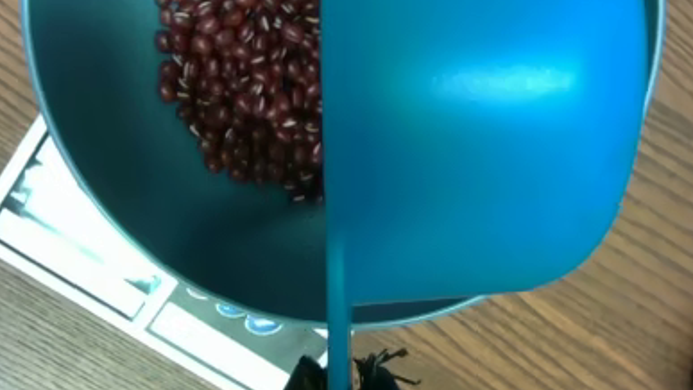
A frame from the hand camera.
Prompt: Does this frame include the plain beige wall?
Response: no

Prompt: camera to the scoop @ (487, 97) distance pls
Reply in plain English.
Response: From where the picture was taken, the scoop @ (487, 97) is about 7.9 cm away.

